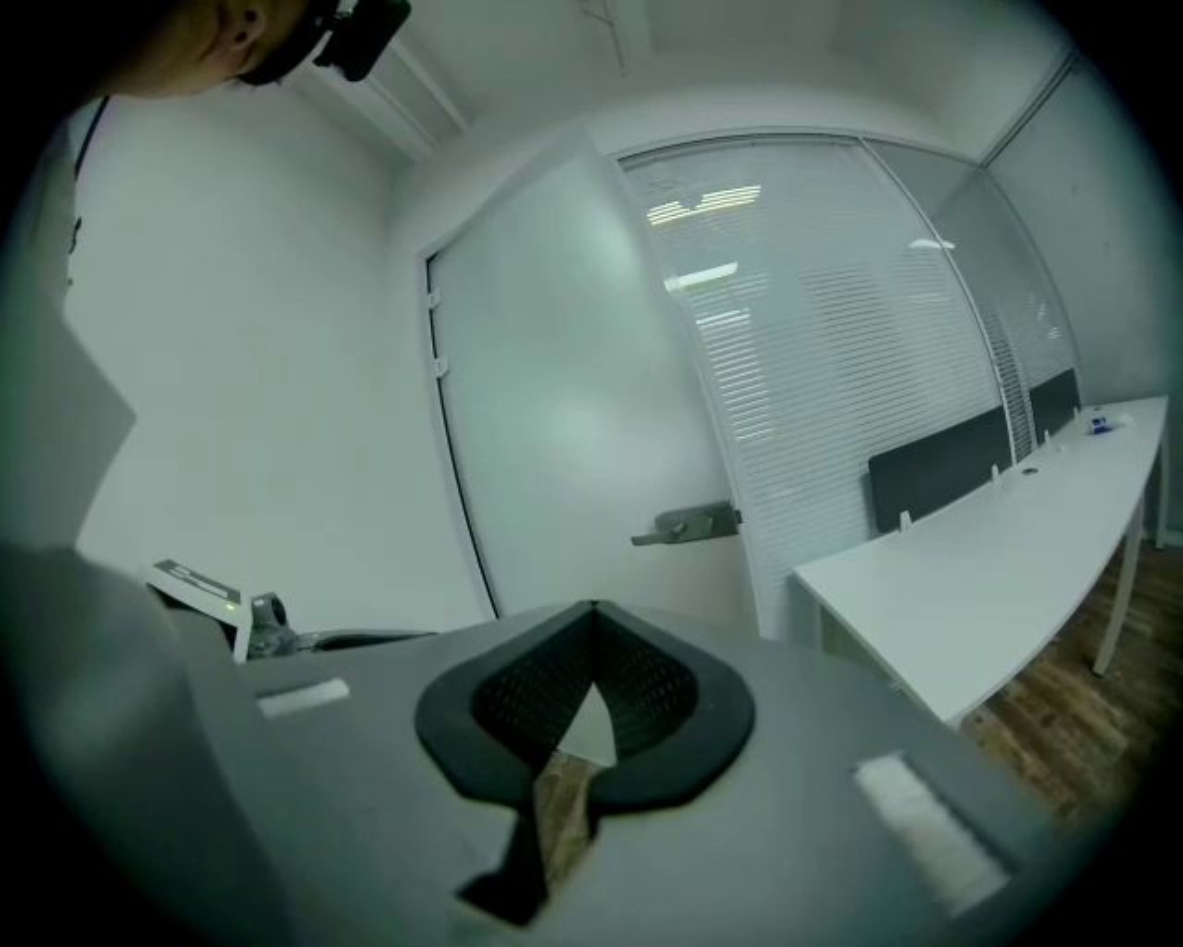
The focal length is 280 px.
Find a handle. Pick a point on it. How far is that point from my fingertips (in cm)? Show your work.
Where the fingertips would meet: at (576, 598), depth: about 10.7 cm
Handle: at (688, 526), depth: about 75.9 cm
Ahead = object depth - fingertip depth = 75.9 - 10.7 = 65.2 cm
Right of the fingertips: about 27.6 cm
Down from the fingertips: about 11.4 cm
Straight-line distance = sqrt(ahead^2 + right^2 + down^2) = sqrt(65.2^2 + 27.6^2 + 11.4^2) = 71.7 cm
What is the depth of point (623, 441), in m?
0.81
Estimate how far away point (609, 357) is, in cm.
81.0
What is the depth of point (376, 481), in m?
0.84
